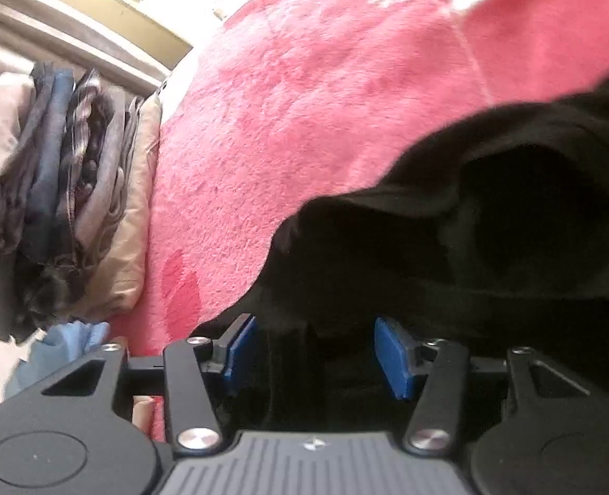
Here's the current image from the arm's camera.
Query: How far off is the surface at (79, 298) from the surface at (166, 302)?
Result: 7.6 centimetres.
Query: Do you have the black T-shirt in sight? (yes/no)
Result: Yes.
Query: dist the surface at (91, 312) to the surface at (584, 392)?
Result: 34.4 centimetres.
